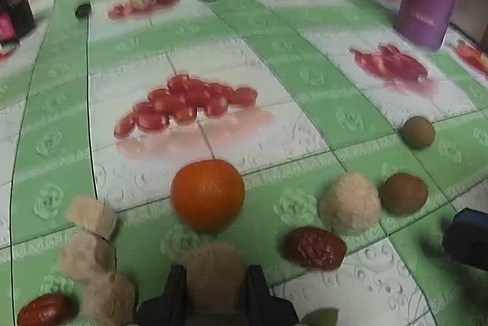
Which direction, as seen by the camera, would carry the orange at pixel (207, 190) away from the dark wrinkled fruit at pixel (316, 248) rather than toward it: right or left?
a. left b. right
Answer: a. left
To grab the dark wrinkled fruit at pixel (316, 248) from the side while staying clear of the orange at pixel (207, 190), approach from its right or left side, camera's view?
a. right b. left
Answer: a. right
